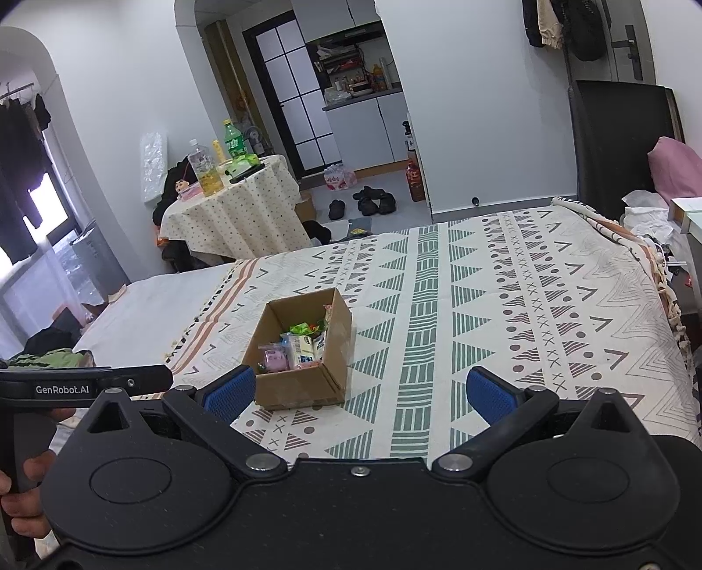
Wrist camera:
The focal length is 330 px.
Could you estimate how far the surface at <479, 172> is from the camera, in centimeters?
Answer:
161.6 cm.
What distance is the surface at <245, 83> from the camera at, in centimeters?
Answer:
283.8 cm.
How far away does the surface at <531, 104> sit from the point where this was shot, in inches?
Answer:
51.3 in.
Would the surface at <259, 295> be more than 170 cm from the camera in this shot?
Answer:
Nope.
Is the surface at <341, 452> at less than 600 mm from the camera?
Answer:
Yep.
